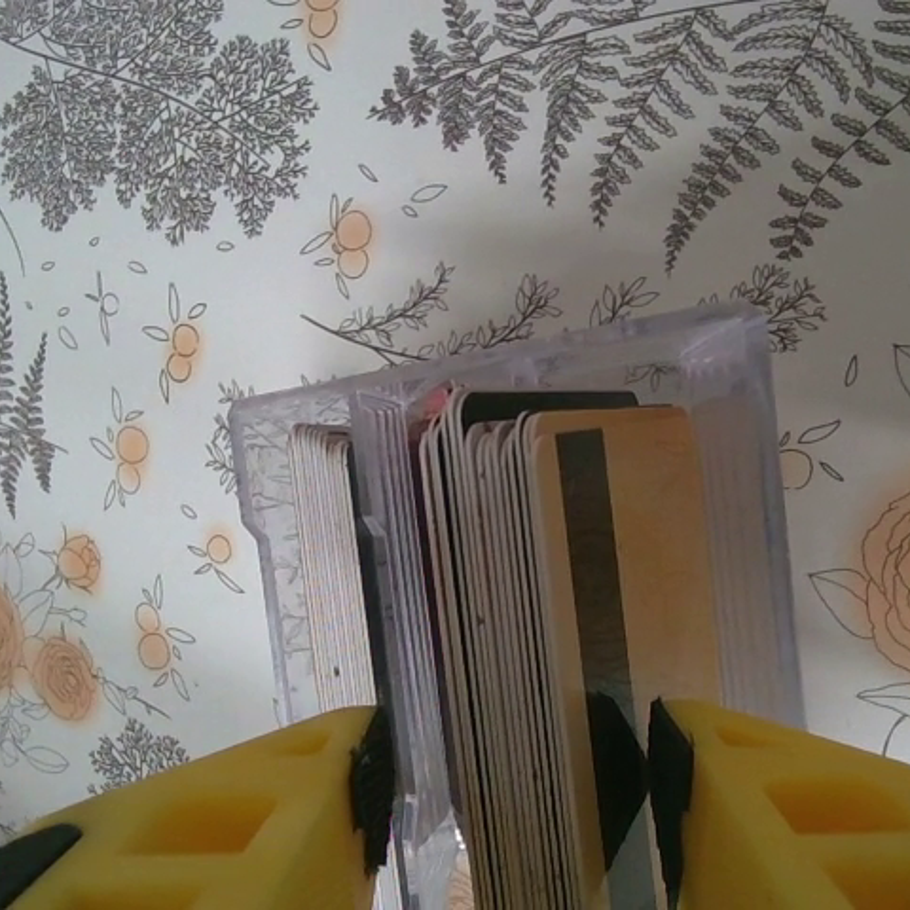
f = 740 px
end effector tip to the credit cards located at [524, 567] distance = 2.2 centimeters
